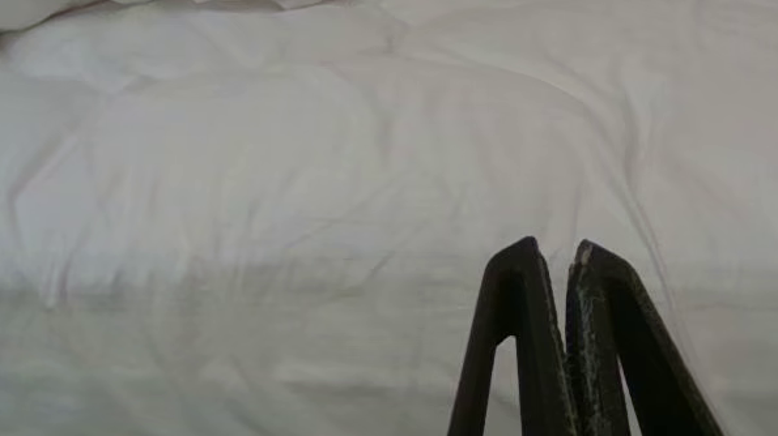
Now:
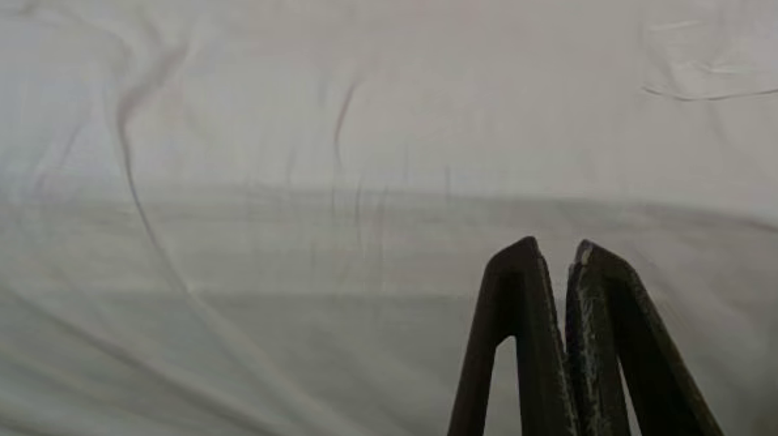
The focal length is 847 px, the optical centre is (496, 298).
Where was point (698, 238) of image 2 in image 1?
out of view
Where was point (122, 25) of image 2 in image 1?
[544, 69]
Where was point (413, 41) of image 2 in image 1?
out of view
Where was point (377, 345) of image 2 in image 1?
out of view
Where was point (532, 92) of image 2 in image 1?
out of view
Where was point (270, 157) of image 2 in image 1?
out of view
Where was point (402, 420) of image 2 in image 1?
out of view
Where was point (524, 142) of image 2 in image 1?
out of view
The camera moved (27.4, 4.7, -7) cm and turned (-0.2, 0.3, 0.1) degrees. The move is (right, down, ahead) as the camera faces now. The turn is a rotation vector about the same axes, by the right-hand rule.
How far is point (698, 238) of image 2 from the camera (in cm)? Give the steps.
Same point in image 1: out of view, so can't triangulate
Depth ≈ 44.3 cm
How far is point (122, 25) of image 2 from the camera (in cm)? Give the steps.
Same point in image 1: (544, 69)
Lens distortion: small
Corrected for the turn = (544, 69) rotated by (0.2, -0.3, -0.1) degrees = (539, 66)
Disparity in x = 539 - 122 = 417 px
Pixels from centre = 539 - 496 = 43 px
Depth = (focal length × move right - pixels from centre × move ahead) / disparity = (847 × 27.4 - 43 × (-7)) / 417 = (23207.8 - (-301)) / 417 = 23508.8 / 417 = 56.4 cm
